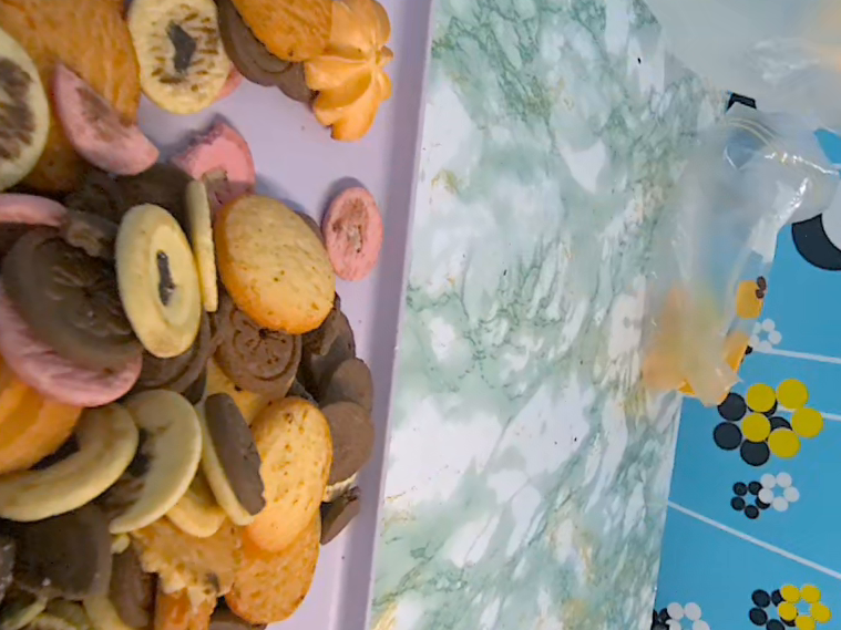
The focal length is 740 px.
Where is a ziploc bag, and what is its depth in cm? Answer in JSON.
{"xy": [768, 181], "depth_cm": 54.8}
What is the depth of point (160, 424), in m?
0.161
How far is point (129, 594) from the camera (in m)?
0.168
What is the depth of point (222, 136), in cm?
21.3
